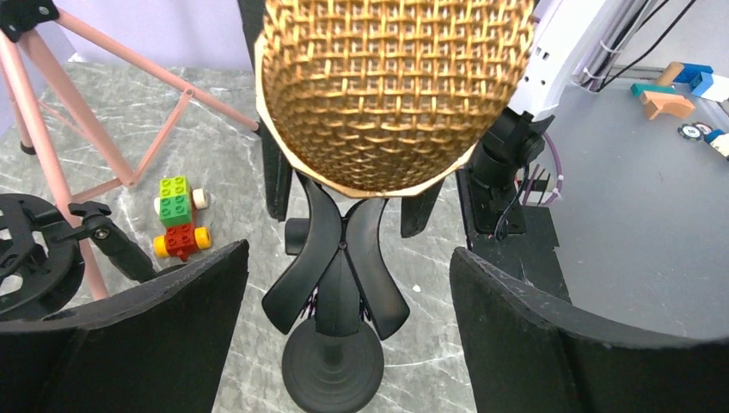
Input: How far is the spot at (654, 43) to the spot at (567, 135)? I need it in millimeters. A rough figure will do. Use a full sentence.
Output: From the spot at (654, 43) to the spot at (567, 135) it is 231 millimetres.
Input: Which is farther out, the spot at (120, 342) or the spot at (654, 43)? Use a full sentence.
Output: As for the spot at (120, 342) and the spot at (654, 43), the farther away is the spot at (654, 43).
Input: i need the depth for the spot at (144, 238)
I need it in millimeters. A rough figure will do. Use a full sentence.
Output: As far as I can tell, the spot at (144, 238) is 482 millimetres from the camera.
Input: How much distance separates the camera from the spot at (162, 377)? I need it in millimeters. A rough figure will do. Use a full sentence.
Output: The z-distance from the camera to the spot at (162, 377) is 86 millimetres.
